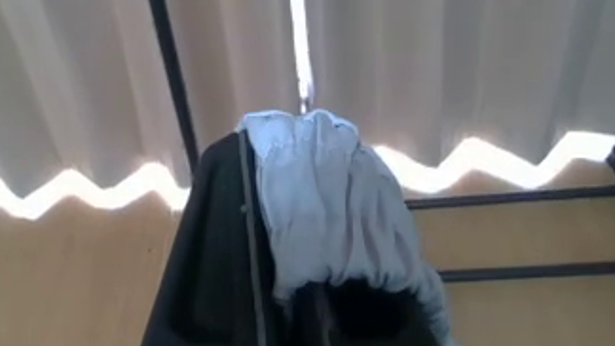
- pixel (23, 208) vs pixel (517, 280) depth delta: 177 mm.
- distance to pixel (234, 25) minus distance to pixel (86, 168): -184 mm.
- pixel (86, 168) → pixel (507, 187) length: 808 mm.
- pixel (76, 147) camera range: 1171 mm.
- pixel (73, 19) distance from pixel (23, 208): 481 mm.
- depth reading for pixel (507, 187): 1205 mm.
